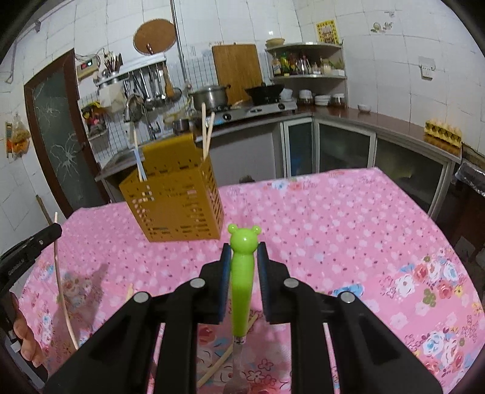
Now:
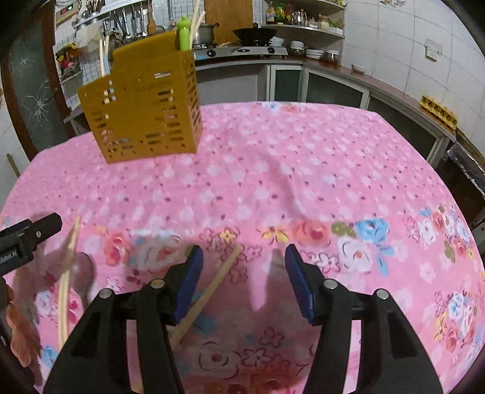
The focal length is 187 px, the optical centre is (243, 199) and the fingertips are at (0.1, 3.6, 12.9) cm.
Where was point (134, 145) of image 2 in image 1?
[171, 231]
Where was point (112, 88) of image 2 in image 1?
[150, 191]
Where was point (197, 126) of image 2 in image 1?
[219, 217]
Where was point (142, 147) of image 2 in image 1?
[178, 234]
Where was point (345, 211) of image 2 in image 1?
[327, 282]
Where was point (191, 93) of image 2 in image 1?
[212, 193]
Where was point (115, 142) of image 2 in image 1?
[155, 229]
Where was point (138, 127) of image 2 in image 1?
[173, 220]
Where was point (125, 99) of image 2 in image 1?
[161, 201]
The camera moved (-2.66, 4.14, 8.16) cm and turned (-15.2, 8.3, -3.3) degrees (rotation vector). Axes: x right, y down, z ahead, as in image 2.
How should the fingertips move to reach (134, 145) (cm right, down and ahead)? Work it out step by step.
In image 1: (171, 231)
Lens distortion: too large to triangulate
Depth by eye ≈ 21.3 cm
Right of the camera ≈ -14.5 cm
Down from the camera ≈ -7.3 cm
From the fingertips = (right, down, depth) - fingertips = (-14.5, -7.3, 21.3) - (0.1, 3.6, 12.9) = (-14.6, -10.9, 8.4) cm
Would closing now pinch that exact spot? no
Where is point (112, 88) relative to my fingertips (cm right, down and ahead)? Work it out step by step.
In image 1: (150, 191)
Lens distortion: too large to triangulate
Depth by eye ≈ 14.9 cm
Right of the camera ≈ -15.3 cm
Down from the camera ≈ -12.9 cm
From the fingertips = (right, down, depth) - fingertips = (-15.3, -12.9, 14.9) - (0.1, 3.6, 12.9) = (-15.4, -16.5, 2.0) cm
Would closing now pinch that exact spot? no
